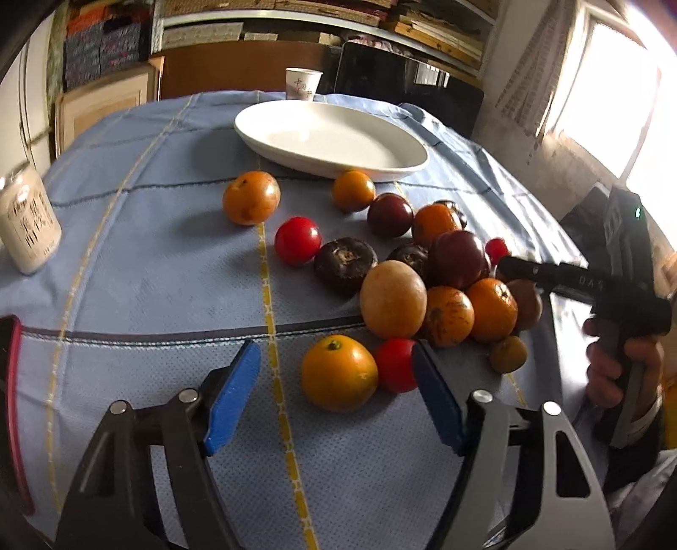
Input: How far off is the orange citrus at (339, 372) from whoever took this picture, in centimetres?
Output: Roughly 10.7 cm from the viewpoint.
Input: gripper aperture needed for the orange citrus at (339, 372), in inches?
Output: 1.4 in wide.
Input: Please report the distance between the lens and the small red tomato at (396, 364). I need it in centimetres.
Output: That's 12.4 cm.
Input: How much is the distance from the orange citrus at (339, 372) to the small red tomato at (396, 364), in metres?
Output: 0.034 m
